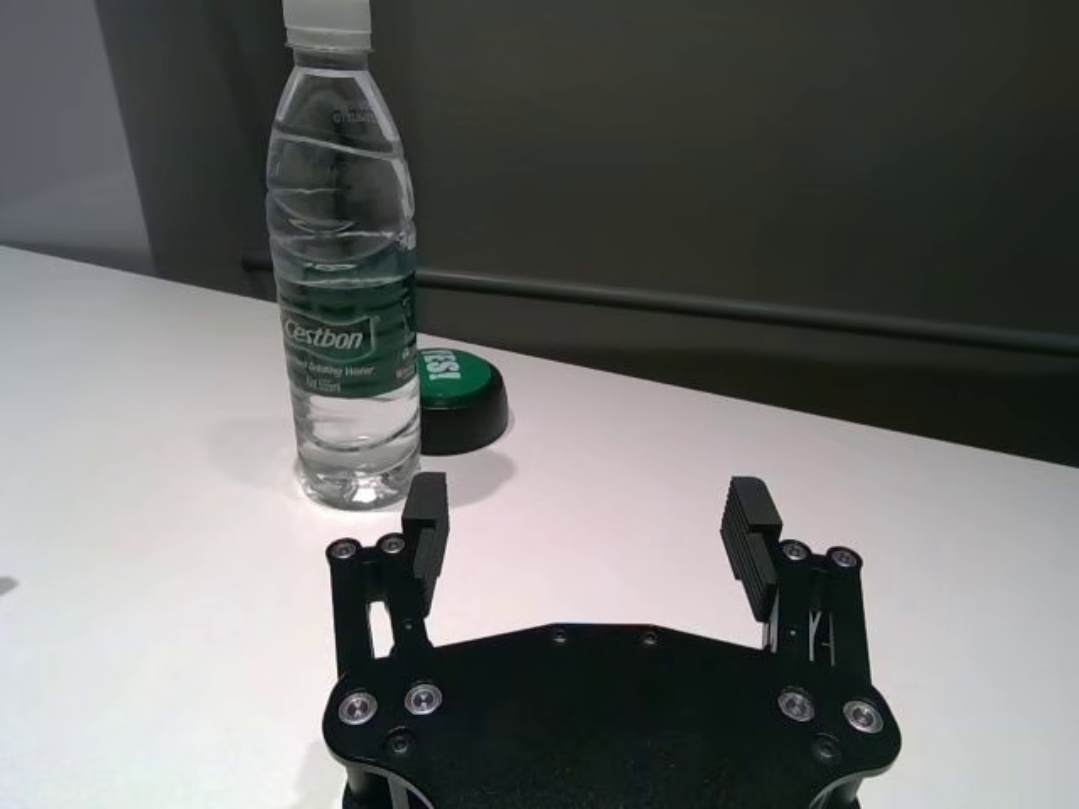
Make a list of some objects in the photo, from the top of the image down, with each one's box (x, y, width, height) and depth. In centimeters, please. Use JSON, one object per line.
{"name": "clear plastic water bottle", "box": [266, 0, 154, 509], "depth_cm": 25.1}
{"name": "green and black button", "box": [418, 349, 91, 106], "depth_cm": 37.5}

